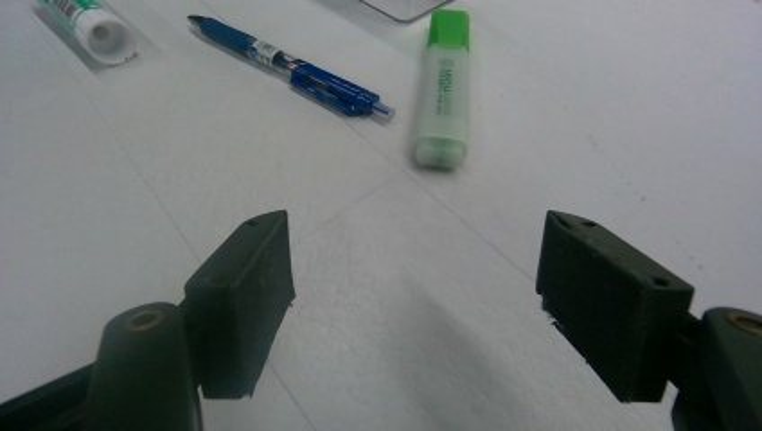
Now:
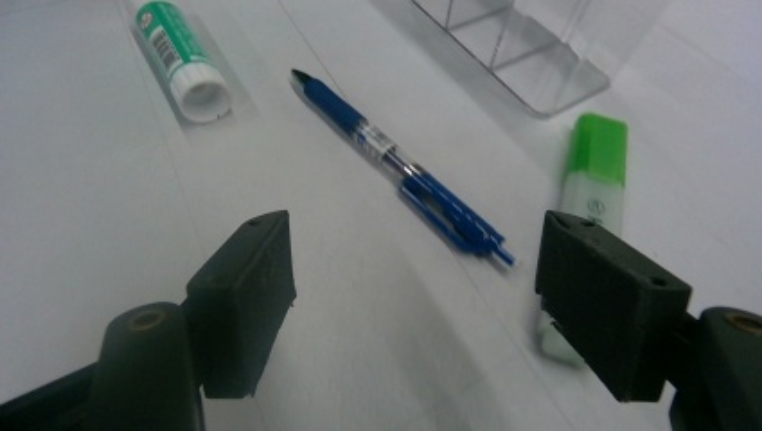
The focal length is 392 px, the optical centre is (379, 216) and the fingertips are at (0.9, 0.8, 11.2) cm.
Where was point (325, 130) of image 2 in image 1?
[225, 58]
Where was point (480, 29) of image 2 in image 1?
out of view
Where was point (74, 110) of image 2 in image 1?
out of view
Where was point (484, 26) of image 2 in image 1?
out of view
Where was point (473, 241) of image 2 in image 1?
[355, 104]
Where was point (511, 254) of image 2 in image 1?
[386, 105]
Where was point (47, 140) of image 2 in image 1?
out of view
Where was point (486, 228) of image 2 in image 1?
[363, 91]
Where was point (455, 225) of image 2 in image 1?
[338, 96]
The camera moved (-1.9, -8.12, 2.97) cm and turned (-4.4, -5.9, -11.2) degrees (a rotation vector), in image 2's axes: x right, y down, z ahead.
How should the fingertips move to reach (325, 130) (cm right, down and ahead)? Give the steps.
Same point in image 1: (225, 58)
Lens distortion: small
With the camera's turn undone = (225, 58) rotated by (4.4, 5.9, 11.2) degrees = (301, 4)
Disparity in y = 4 − 130 = -126 px
Pixels from centre = 4 − 216 = -212 px
Depth = (focal length × move down − pixels from centre × move ahead) ÷ disparity = (392 × (-8.12) − (-212) × 2.97) ÷ (-126) = (-3183.04 − (-629.64)) ÷ (-126) = -2553.4 ÷ (-126) = 20.3 cm
Right of the camera = (x − centre x) × depth ÷ focal length = (325 − 379) × 20.3 ÷ 392 = -2.8 cm
Down from the camera = (y − centre y) × depth ÷ focal length = (130 − 216) × 20.3 ÷ 392 = -4.5 cm
From the fingertips = (right, down, depth) − fingertips = (-2.8, -4.5, 20.3) − (0.9, 0.8, 11.2) = (-3.7, -5.3, 9.1) cm
If I closed now, would that point be between the fingertips? no
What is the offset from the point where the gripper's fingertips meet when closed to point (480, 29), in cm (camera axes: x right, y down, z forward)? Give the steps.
Same point in image 1: out of view, so can't triangulate
Estimated depth ≈ 21.7 cm
Right of the camera = (x − centre x) × depth ÷ focal length = (480 − 379) × 21.7 ÷ 392 = 5.6 cm
Down from the camera = (y − centre y) × depth ÷ focal length = (29 − 216) × 21.7 ÷ 392 = -10.4 cm
From the fingertips = (right, down, depth) − fingertips = (5.6, -10.4, 21.7) − (0.9, 0.8, 11.2) = (4.7, -11.2, 10.5) cm
If I closed now, would that point be between the fingertips? no
